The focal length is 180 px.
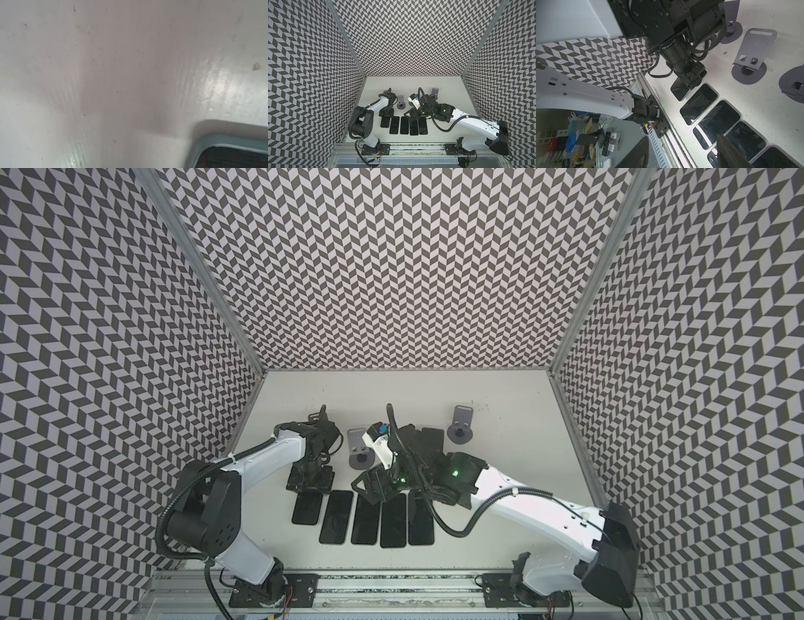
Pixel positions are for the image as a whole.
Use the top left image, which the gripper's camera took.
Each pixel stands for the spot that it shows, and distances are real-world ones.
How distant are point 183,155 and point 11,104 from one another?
0.127 metres

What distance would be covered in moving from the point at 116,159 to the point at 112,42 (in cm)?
8.5

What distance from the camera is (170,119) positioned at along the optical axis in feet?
0.359

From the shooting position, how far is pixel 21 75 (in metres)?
0.106

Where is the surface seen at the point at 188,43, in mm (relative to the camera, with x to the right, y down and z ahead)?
(25, -18, 87)

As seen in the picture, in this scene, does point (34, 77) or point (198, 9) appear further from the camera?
point (34, 77)

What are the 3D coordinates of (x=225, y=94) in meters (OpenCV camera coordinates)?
(0.047, 0.005, 0.098)

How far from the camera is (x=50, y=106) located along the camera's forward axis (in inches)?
4.58

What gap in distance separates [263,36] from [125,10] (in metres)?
0.060

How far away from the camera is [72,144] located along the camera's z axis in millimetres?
132

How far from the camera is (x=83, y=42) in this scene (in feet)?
0.301

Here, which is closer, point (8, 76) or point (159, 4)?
point (159, 4)

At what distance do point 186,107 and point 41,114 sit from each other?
9.9 cm

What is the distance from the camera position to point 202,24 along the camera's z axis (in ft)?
0.271

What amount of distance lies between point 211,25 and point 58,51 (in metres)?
0.078

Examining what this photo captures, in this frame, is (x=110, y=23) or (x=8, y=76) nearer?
(x=110, y=23)

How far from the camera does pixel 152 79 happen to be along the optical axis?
9.8 cm

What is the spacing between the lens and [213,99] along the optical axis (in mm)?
100

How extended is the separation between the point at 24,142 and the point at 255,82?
0.545ft

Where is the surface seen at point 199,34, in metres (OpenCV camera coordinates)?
(0.029, -0.021, 0.085)

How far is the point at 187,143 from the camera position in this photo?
0.117m
